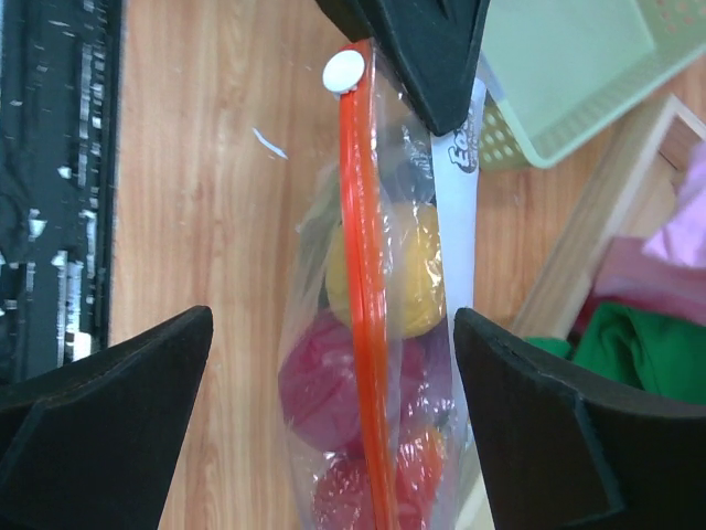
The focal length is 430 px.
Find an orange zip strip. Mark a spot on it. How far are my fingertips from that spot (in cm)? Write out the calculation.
Where the fingertips would meet: at (331, 318), depth: about 14.9 cm
Orange zip strip: at (359, 162), depth: about 13.9 cm
Ahead = object depth - fingertip depth = 13.9 - 14.9 = -1.0 cm
Right of the fingertips: about 0.9 cm
Down from the fingertips: about -5.2 cm
Straight-line distance = sqrt(ahead^2 + right^2 + down^2) = sqrt((-1.0)^2 + 0.9^2 + (-5.2)^2) = 5.4 cm
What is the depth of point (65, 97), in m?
0.30
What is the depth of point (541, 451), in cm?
8.3
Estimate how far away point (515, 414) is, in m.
0.10
